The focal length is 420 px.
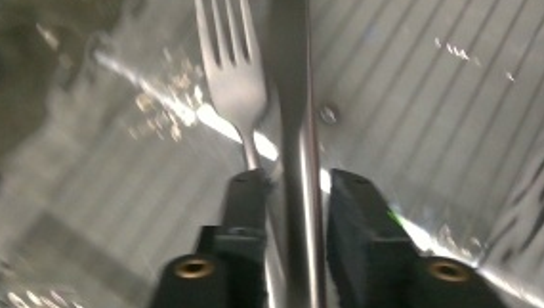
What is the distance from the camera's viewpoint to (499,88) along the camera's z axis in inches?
6.70

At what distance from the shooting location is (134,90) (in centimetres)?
17.1

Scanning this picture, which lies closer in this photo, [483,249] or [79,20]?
[483,249]

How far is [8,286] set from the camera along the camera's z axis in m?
0.15

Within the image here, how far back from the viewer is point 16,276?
0.15m

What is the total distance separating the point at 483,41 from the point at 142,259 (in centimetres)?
16.3

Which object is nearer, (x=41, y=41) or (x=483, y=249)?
(x=483, y=249)

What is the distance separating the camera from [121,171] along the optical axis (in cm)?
16.1

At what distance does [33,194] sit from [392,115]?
5.68 inches

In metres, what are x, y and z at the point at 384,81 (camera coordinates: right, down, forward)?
(0.045, -0.029, 0.171)

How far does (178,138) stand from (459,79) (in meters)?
0.12

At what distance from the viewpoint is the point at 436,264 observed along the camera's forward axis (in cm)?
6.6

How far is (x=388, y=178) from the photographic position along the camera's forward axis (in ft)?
0.52

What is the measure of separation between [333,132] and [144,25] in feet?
0.31

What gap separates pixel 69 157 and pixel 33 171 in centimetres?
1.5

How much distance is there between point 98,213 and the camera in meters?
0.16

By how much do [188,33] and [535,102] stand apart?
0.14 metres

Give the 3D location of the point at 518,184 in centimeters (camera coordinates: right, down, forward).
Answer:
(9.2, 1.2, 15.7)

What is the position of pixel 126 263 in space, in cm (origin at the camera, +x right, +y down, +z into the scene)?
(-5.4, 4.0, 15.0)

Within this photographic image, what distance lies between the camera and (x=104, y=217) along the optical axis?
0.509ft
